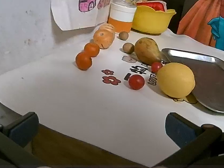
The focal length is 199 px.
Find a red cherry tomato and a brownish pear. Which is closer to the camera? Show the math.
Red cherry tomato: at (136, 81), depth ≈ 30.4 cm
Brownish pear: at (147, 50), depth ≈ 40.9 cm
Depths: 30.4 < 40.9
Closer: red cherry tomato
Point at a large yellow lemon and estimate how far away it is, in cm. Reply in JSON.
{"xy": [176, 80], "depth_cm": 28.6}
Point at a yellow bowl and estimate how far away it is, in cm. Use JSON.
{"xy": [153, 20], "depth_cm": 66.1}
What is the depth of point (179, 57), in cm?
51.9
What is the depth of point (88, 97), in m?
0.27
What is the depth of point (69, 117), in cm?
22.1
